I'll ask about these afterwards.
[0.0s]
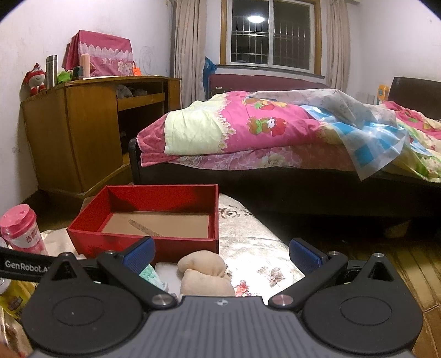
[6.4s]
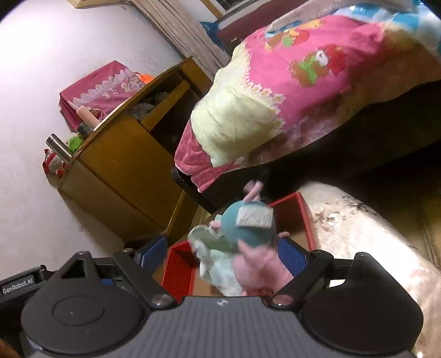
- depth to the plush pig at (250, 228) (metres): 0.255
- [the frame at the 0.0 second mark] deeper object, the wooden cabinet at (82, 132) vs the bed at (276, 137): wooden cabinet
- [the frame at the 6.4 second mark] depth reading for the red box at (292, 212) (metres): 0.311
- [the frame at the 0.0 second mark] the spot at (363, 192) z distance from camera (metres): 0.576
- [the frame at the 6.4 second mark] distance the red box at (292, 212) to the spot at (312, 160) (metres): 0.159
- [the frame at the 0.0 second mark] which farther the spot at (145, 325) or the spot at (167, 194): spot at (167, 194)
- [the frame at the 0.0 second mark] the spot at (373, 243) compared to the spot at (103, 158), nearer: spot at (373, 243)
